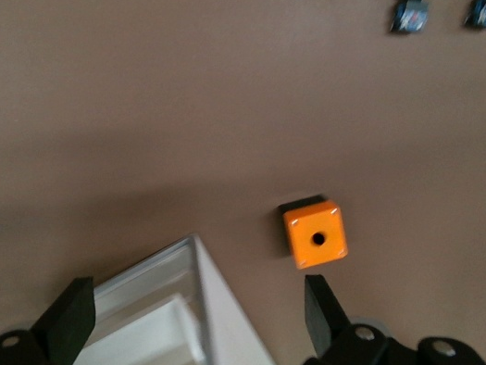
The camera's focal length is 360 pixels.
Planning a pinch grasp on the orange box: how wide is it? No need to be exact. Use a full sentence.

The real-world width of the orange box is close to 8 cm.

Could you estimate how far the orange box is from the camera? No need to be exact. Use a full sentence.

The orange box has a depth from the camera of 50 cm.

